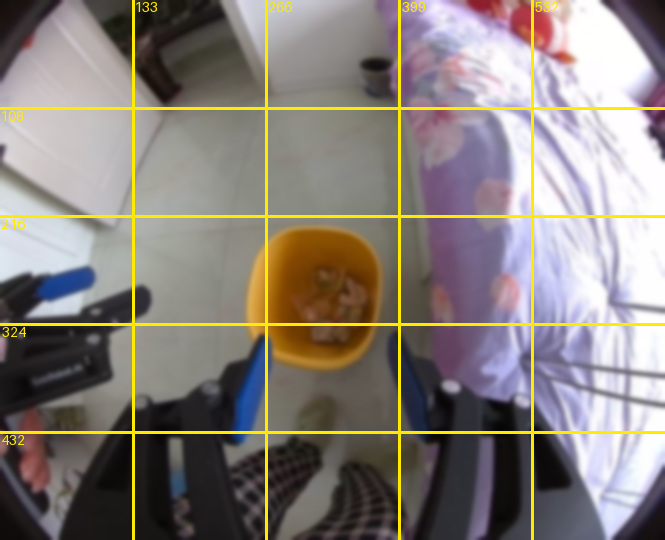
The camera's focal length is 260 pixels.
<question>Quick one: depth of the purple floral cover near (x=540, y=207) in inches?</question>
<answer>Maybe 10.2 inches.</answer>
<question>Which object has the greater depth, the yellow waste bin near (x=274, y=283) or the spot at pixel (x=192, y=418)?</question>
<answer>Probably the yellow waste bin near (x=274, y=283).</answer>
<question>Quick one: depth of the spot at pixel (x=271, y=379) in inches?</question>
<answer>Approximately 28.5 inches.</answer>
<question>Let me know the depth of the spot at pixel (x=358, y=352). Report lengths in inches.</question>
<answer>The camera is 14.0 inches from the spot at pixel (x=358, y=352).</answer>
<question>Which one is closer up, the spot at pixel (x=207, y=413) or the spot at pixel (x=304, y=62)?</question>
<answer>The spot at pixel (x=207, y=413).</answer>
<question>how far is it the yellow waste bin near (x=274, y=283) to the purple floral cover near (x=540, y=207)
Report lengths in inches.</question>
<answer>It's about 18.6 inches.</answer>
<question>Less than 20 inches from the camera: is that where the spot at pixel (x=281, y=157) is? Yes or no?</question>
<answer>no</answer>
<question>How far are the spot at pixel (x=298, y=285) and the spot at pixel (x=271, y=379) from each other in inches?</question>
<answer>I'd say 13.6 inches.</answer>
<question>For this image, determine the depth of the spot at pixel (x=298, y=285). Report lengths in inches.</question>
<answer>It's roughly 23.1 inches from the lens.</answer>
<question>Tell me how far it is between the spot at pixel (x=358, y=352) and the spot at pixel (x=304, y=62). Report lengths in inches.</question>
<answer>Somewhere around 47.9 inches.</answer>
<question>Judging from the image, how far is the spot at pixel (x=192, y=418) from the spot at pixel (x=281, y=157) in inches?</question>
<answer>Straight line: 39.9 inches.</answer>
